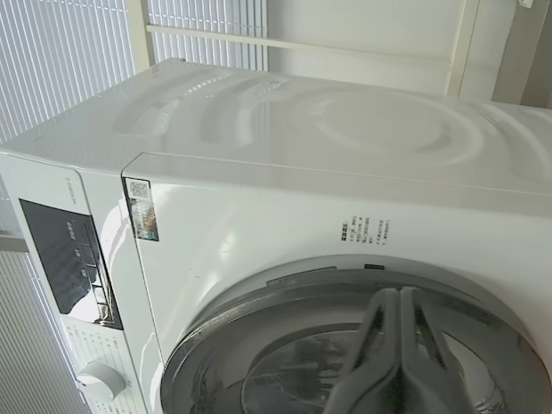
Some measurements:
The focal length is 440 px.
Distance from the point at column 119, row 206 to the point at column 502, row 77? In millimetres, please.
Approximately 1161 mm
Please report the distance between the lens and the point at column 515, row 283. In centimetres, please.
Approximately 43.7 cm
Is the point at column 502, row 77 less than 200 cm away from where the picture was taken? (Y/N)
Y
